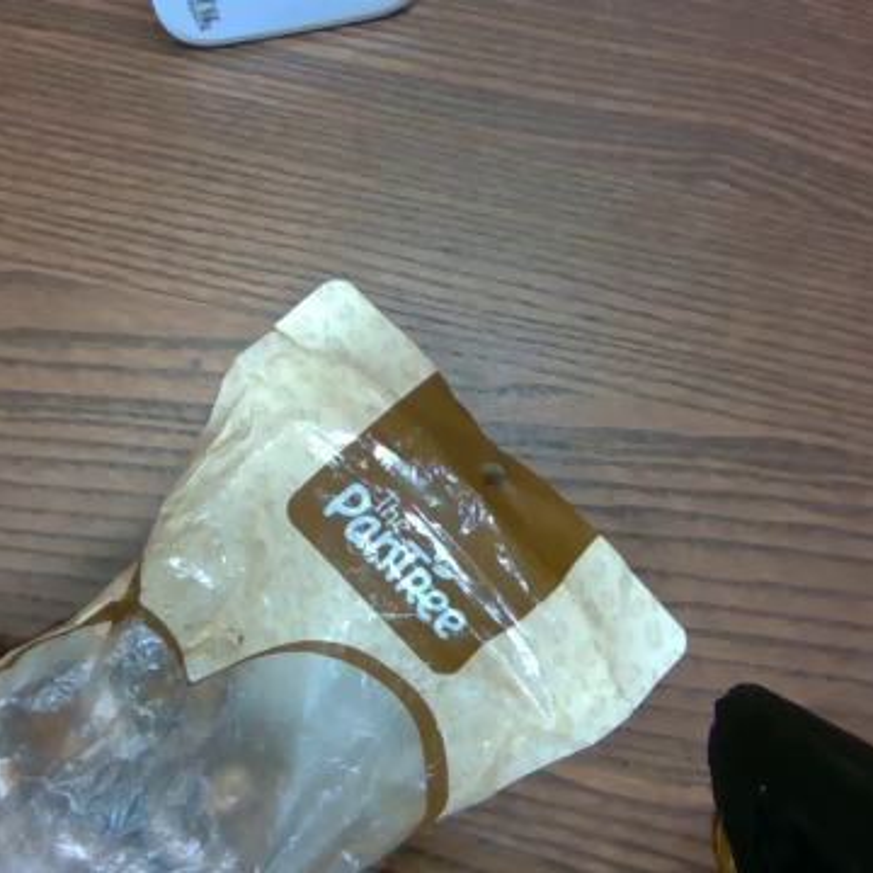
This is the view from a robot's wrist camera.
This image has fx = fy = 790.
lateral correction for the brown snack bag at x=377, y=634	Right 1.1 centimeters.
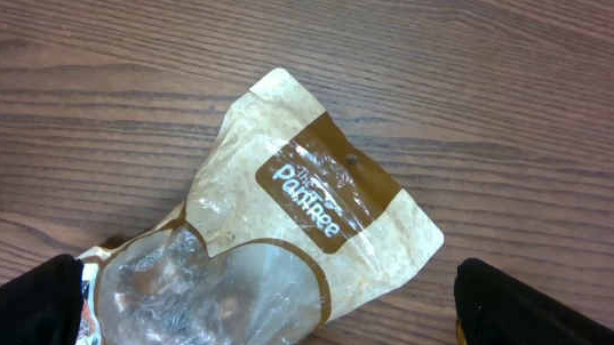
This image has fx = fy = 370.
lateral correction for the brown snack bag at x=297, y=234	Right 1.1 centimeters.
